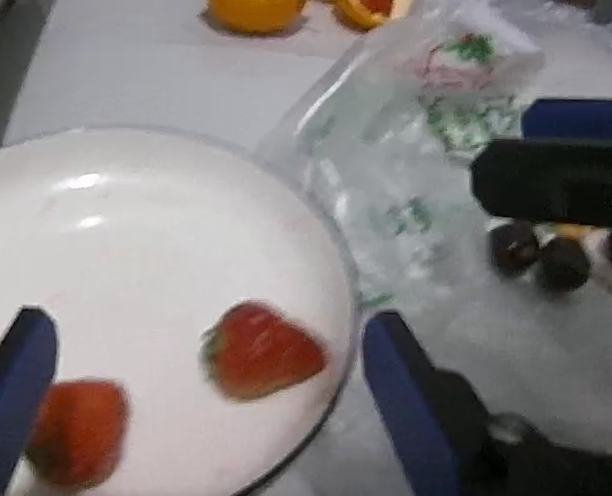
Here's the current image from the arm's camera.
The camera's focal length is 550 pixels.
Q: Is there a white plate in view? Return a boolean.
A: true
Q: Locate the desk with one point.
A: (139, 53)
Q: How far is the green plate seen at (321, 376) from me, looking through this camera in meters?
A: green plate not visible
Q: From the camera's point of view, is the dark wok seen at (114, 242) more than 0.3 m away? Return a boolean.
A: not in the image
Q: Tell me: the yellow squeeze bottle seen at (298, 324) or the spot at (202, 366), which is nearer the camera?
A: not in this picture
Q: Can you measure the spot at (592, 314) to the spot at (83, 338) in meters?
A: 0.235 m
